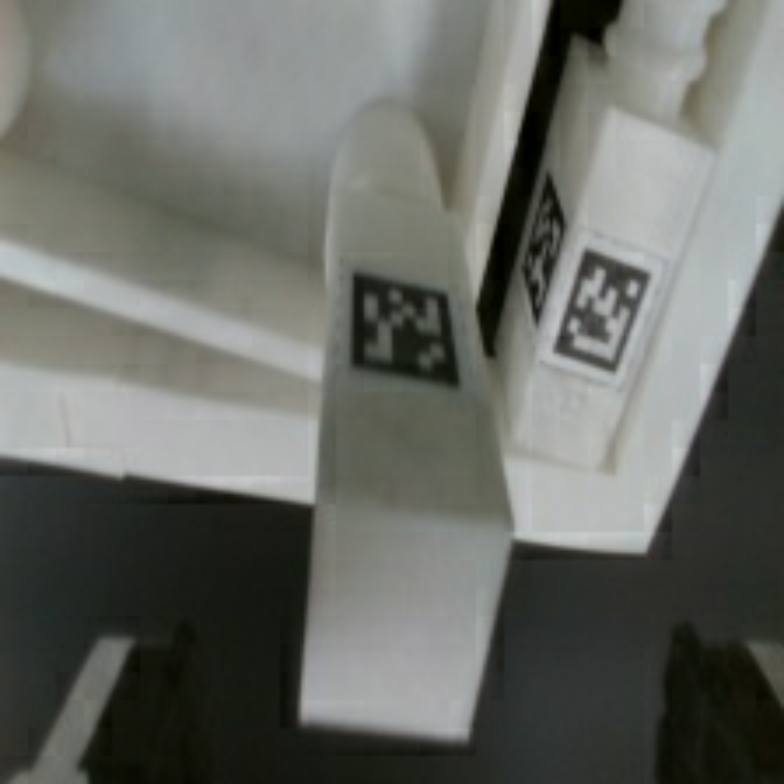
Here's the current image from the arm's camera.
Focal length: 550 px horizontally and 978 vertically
Determine the physical width of the leg at (404, 386). Report lengths in centimeters. Format: JSON
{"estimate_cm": 3.1}
